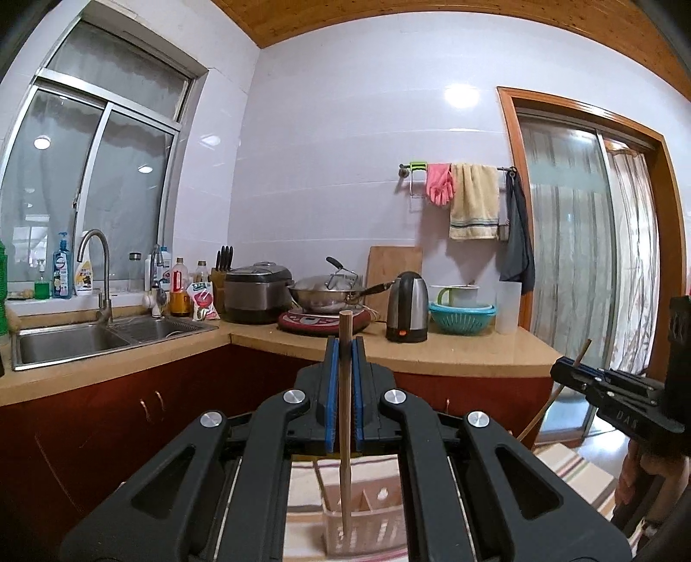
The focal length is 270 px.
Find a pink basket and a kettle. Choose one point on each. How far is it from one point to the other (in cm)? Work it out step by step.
Pink basket: at (372, 502), depth ≈ 28.8 cm
Kettle: at (406, 320), depth ≈ 84.8 cm
Difference in the image plane ≈ 24.9 cm
Depth difference = 84.8 − 28.8 = 56.0 cm
Straight-line distance = √(difference in the image plane² + depth difference²) = √(24.9² + 56.0²) = 61.3 cm
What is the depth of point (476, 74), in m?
1.09
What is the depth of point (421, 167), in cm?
115.0
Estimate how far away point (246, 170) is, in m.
1.59
